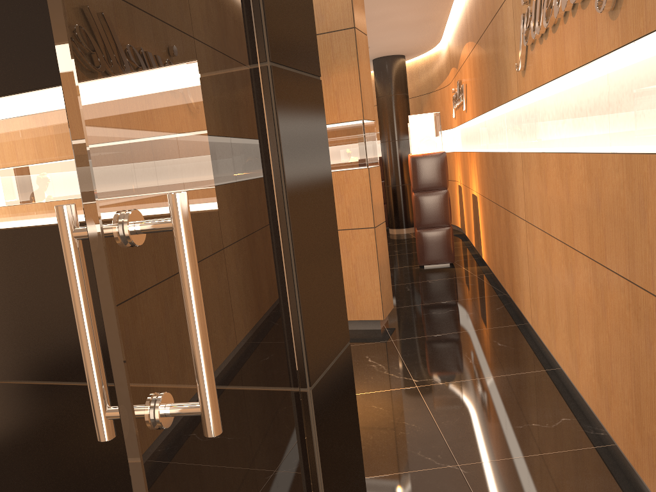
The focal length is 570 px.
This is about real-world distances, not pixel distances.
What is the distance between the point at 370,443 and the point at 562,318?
1.40 metres

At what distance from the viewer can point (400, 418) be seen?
336cm

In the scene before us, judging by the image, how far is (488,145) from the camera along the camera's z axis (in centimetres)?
590

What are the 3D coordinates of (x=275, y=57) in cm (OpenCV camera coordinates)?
(-14, -49, 148)

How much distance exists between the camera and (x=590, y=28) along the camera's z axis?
2488 mm

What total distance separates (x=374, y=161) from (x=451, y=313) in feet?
5.29

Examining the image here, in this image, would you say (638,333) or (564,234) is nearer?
(638,333)

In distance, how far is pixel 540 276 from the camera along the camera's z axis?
396 centimetres

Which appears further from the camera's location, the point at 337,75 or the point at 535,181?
the point at 337,75

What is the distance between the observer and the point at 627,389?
2438 mm

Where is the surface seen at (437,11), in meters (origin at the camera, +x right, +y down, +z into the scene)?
(1.43, -3.08, 7.44)

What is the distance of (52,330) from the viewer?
183 centimetres

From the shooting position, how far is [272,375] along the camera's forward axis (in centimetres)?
130

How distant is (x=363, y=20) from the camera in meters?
4.94

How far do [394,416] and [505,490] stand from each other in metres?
0.94

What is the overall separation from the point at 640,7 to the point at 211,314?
6.19ft

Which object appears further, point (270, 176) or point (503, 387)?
point (503, 387)

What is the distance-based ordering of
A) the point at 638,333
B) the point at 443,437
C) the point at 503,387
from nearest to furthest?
the point at 638,333, the point at 443,437, the point at 503,387

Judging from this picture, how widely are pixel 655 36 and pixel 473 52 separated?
479 cm

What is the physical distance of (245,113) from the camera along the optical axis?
4.19 feet

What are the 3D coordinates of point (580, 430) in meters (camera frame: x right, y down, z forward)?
(1.33, 0.97, 3.01)

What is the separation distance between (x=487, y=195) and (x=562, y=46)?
345cm

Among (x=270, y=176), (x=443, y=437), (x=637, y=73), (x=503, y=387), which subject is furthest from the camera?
(x=503, y=387)
